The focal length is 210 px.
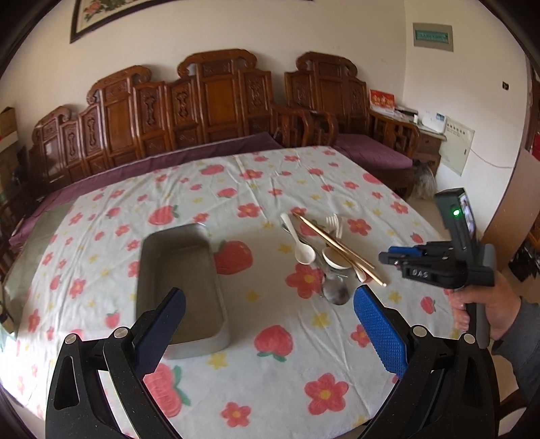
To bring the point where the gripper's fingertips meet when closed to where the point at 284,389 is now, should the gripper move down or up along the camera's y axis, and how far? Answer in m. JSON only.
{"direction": "down", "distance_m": 0.156}

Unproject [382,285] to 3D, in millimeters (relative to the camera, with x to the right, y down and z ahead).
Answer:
(189, 94, 303)

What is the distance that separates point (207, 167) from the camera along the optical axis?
2.111 feet

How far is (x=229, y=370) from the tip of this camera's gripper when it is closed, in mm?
170

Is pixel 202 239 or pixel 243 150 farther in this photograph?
pixel 243 150

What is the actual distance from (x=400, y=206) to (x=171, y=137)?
1.286 metres

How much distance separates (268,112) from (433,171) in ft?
4.803

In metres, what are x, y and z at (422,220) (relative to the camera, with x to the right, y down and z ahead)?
(0.396, -0.026, 0.435)

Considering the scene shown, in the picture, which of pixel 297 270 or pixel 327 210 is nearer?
pixel 297 270

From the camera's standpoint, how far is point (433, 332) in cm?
22.2

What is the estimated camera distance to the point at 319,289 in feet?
1.005

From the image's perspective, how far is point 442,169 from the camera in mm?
1285

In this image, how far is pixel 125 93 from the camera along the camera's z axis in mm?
884

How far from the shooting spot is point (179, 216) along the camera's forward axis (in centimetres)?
44.7

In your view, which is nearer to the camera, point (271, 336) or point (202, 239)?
point (271, 336)

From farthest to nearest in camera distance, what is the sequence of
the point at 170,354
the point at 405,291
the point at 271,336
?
1. the point at 405,291
2. the point at 271,336
3. the point at 170,354

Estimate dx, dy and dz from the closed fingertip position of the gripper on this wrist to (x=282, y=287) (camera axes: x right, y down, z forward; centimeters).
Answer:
(2.0, 5.3, 18.1)

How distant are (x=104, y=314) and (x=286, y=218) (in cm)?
39.9

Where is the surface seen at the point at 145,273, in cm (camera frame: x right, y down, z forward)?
(-19.9, 6.9, 28.5)

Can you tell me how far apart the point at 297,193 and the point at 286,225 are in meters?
0.130

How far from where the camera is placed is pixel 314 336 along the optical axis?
248 millimetres

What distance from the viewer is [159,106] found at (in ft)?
3.345

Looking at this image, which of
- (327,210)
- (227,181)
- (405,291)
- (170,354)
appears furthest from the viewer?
(227,181)

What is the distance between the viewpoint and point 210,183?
0.564 meters

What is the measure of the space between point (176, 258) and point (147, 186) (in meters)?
0.363

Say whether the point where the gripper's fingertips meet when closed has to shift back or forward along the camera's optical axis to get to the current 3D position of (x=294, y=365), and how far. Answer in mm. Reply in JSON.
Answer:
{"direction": "forward", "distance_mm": 88}

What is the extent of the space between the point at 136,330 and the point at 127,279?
0.322 m
